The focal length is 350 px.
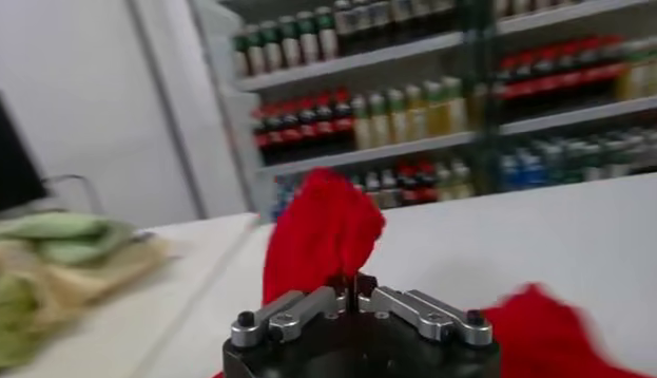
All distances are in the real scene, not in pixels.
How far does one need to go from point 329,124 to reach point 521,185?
2.623ft

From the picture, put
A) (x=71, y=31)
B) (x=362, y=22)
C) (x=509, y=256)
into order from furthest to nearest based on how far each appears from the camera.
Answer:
(x=71, y=31), (x=362, y=22), (x=509, y=256)

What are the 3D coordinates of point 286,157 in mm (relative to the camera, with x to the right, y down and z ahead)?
(-178, -130, 1473)

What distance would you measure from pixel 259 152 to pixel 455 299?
1.222 meters

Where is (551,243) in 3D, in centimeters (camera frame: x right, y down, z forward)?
(28.3, 6.9, 43.8)

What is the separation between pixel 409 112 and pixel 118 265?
111.8 centimetres

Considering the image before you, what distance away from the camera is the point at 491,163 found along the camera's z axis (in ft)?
4.184

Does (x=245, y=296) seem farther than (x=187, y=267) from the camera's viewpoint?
No

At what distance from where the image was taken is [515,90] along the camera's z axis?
128.9 centimetres

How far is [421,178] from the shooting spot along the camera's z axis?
1.429 meters

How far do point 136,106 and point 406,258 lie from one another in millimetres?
2154

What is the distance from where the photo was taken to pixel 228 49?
1418mm

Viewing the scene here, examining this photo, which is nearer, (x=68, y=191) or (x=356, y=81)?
(x=356, y=81)

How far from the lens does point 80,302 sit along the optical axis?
1.691ft

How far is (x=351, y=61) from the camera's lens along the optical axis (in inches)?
51.79

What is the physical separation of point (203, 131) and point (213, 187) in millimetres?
359

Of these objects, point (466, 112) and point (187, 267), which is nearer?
point (187, 267)

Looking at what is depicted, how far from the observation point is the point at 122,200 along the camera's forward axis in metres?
2.298

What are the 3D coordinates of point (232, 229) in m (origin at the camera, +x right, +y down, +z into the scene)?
(-0.195, 0.083, 0.706)

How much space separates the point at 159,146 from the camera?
216.8 centimetres

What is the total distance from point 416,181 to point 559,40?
85.2cm

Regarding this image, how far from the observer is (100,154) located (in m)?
2.219

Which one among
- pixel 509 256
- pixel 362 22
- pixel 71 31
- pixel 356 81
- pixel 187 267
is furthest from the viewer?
pixel 71 31
